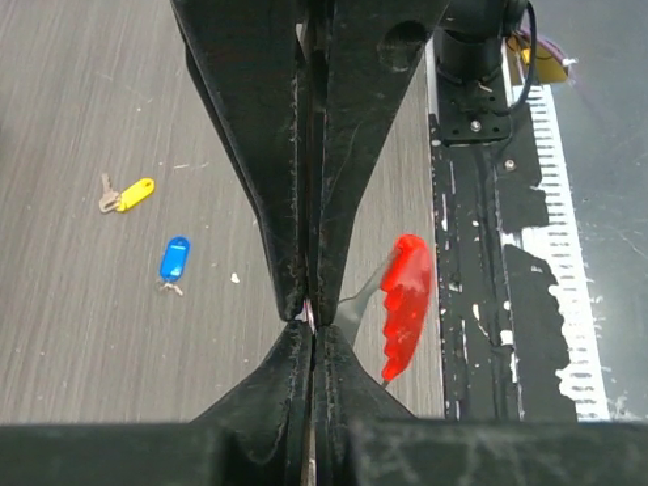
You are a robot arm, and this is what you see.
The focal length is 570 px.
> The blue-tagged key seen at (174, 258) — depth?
22.0 inches
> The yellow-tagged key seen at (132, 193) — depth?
23.7 inches
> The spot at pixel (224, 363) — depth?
19.9 inches
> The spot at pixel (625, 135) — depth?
22.2 inches
